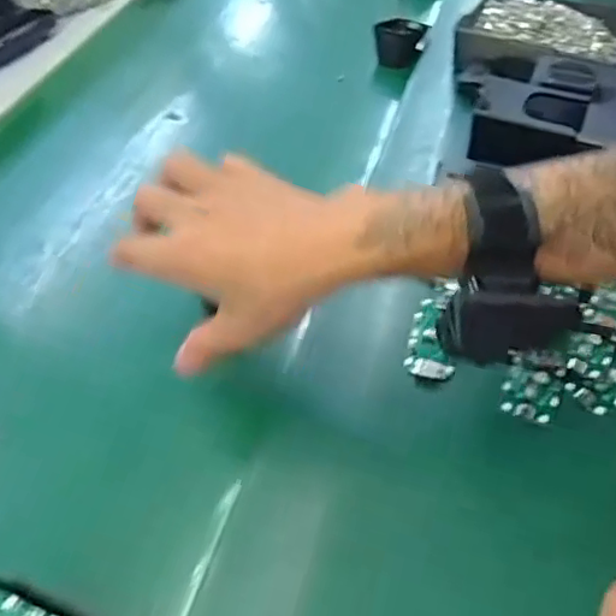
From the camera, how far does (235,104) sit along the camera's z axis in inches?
53.85

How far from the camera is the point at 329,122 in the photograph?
4.767 ft

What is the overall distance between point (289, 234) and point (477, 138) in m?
0.240

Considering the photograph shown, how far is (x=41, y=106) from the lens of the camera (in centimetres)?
84.4

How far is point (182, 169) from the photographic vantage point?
408mm

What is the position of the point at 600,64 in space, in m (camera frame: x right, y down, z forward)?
(0.258, -0.216, 0.565)

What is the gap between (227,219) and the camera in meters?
0.368

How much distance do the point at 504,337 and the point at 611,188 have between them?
0.303 ft

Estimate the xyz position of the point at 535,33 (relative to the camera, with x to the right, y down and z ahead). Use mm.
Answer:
(223, -271, 629)

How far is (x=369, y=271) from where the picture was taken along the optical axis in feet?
1.134

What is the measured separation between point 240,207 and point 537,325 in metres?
0.168

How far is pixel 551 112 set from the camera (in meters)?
0.505

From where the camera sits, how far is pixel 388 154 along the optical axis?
564 millimetres

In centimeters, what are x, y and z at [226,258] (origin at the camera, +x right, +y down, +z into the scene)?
(-4.1, -2.8, 35.8)

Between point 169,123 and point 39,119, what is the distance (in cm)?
27.6

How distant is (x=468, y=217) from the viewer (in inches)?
13.39
